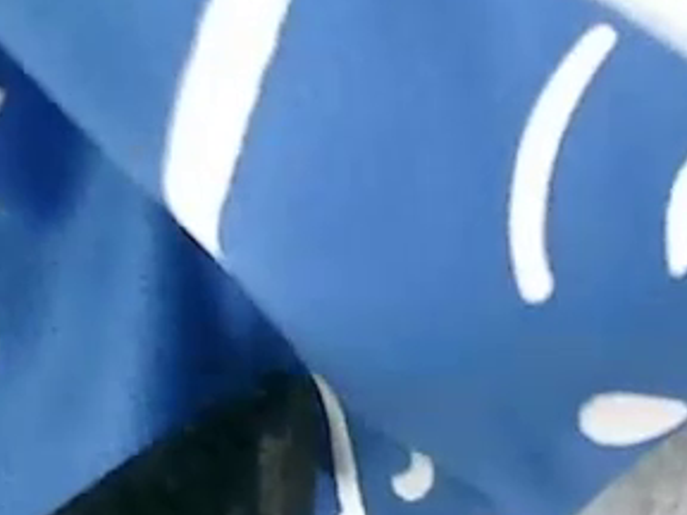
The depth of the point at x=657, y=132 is 4 inches.
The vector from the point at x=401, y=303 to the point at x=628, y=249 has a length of 1 inch.
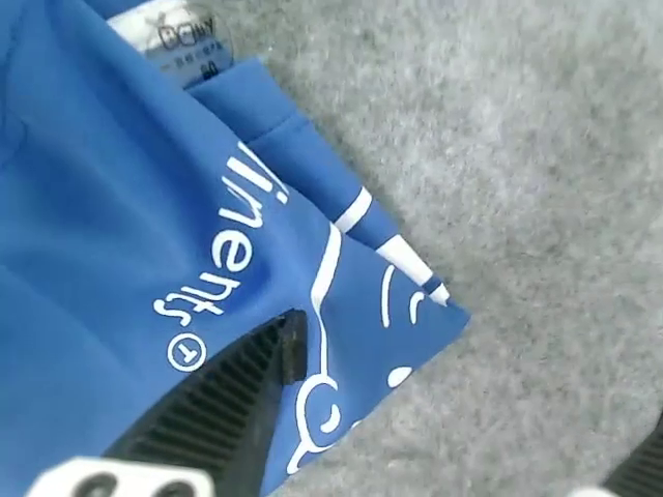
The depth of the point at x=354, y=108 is 6 inches.
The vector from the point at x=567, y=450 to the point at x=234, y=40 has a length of 8 inches.
